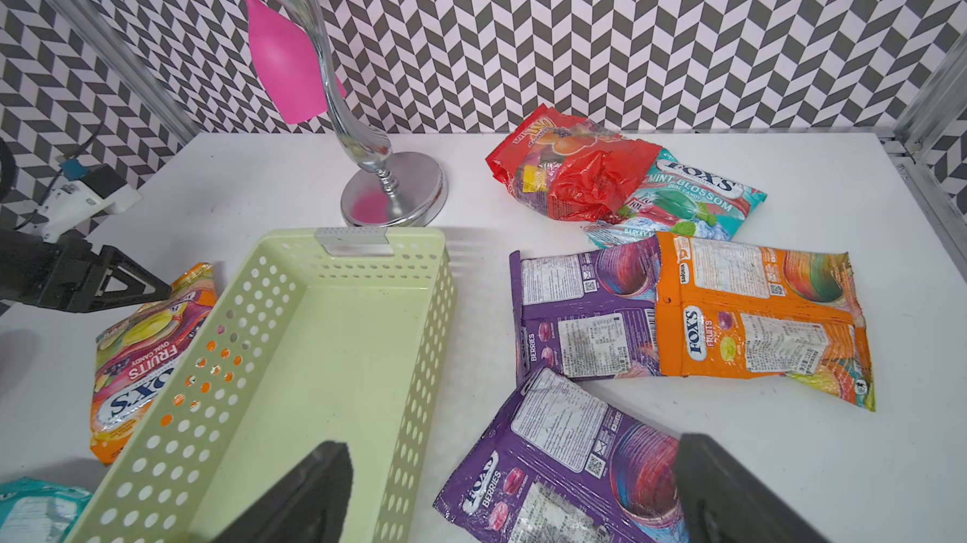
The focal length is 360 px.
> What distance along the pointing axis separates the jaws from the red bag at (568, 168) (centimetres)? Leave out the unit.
34.0
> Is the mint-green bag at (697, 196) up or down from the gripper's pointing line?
down
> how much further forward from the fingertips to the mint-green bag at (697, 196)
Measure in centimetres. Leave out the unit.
32.5
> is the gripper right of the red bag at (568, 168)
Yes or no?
No
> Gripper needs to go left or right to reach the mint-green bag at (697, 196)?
right
